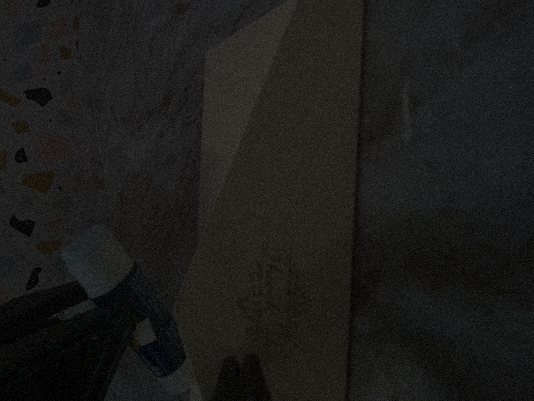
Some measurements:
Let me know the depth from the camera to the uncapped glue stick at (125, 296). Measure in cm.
It's roughly 15.0 cm from the lens.
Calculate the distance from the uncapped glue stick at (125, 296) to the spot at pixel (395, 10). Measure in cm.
Approximately 15.3 cm.
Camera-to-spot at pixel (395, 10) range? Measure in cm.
About 10.5 cm.
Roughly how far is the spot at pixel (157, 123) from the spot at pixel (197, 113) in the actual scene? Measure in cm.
Best guess: 6.6 cm.
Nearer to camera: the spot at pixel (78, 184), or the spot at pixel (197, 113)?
Going with the spot at pixel (197, 113).
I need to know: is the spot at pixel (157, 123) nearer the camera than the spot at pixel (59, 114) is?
Yes.
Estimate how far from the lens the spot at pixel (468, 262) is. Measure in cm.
The spot at pixel (468, 262) sits about 9.0 cm away.
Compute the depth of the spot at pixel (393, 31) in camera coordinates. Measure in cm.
That's 10.6 cm.
